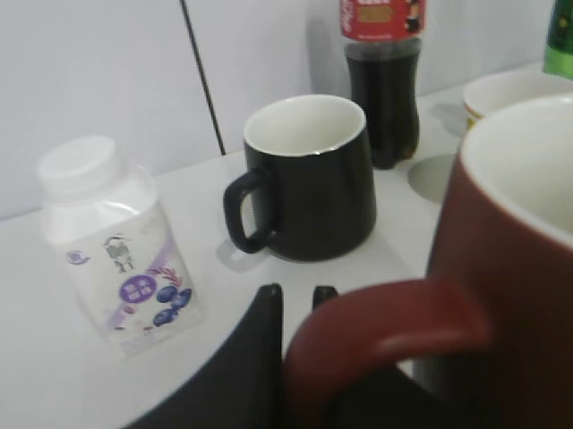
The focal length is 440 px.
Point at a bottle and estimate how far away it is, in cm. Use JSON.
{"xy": [104, 219], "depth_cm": 21.4}
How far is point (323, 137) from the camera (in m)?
0.318
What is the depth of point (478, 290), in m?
0.073
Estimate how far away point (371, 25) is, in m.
0.317
